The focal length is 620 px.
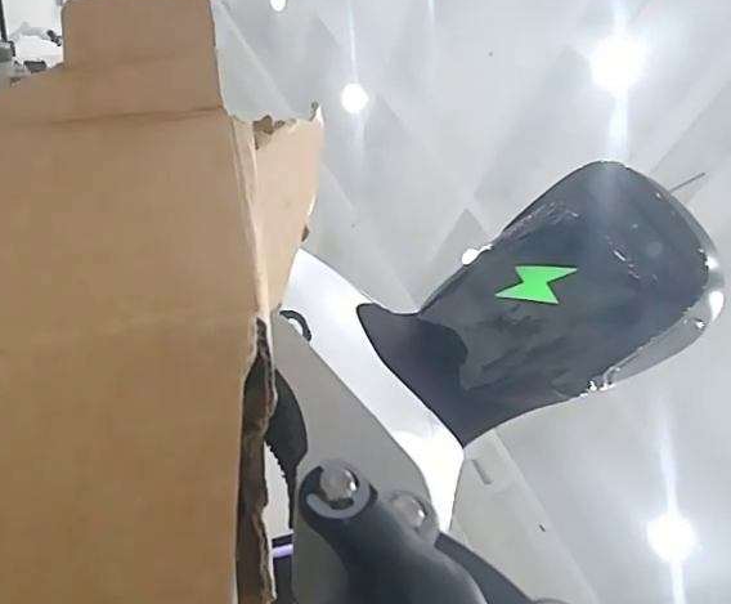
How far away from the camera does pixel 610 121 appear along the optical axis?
14.354 feet

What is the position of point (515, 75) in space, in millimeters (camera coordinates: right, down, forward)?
(1055, -1611, 4639)

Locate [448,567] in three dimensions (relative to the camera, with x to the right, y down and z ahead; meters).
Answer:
(0.011, 0.035, 0.081)

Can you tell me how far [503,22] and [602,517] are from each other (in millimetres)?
3641

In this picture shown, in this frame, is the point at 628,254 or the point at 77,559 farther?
the point at 628,254

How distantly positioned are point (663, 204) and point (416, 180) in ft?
16.425

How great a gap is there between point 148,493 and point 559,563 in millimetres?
5459

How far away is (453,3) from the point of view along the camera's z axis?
481.0cm

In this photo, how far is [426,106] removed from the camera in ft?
17.042

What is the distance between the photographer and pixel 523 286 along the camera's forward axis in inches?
20.73

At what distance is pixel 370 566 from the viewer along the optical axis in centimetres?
8.1

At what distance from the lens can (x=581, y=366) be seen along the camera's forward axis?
0.527 m

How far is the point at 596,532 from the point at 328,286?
496.3cm

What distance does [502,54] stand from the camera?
4.653 m

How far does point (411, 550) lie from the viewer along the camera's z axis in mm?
82

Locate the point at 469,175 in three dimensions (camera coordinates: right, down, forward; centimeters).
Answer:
(80.0, -98.8, 506.8)

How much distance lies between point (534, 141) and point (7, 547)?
197.18 inches

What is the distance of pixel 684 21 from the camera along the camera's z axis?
3.961 meters

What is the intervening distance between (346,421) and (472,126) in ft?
16.842
